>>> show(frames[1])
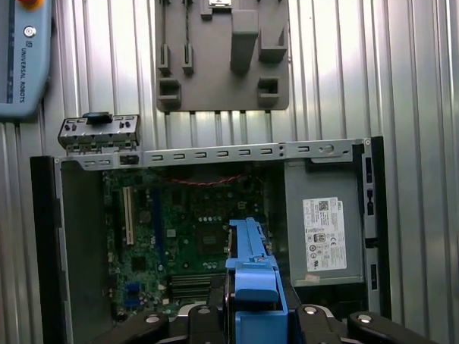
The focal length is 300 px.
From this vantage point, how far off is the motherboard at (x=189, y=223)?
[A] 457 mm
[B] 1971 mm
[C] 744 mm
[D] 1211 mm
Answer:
A
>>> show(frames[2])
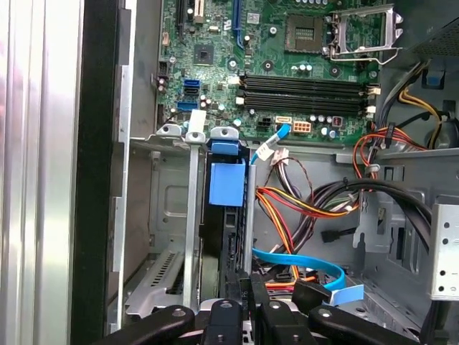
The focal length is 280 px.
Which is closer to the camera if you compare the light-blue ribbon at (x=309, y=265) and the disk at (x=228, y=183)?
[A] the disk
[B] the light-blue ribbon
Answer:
A
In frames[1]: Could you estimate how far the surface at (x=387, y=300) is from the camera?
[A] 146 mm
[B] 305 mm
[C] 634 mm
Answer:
B
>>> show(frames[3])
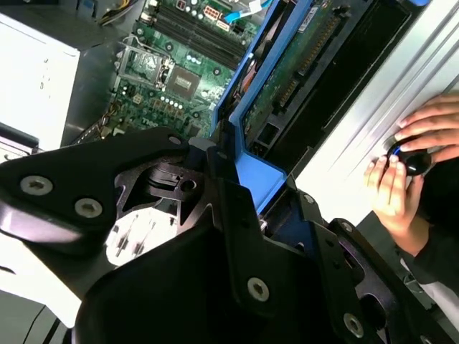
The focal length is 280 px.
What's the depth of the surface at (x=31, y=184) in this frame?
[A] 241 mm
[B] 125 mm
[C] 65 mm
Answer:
C
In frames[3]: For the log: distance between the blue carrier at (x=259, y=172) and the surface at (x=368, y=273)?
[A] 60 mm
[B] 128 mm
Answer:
A
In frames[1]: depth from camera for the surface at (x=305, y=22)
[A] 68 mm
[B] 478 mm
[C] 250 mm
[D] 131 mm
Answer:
B
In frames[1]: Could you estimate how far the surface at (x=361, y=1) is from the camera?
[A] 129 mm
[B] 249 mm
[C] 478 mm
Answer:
C
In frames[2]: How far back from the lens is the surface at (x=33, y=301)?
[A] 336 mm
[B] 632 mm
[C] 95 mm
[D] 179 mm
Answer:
A
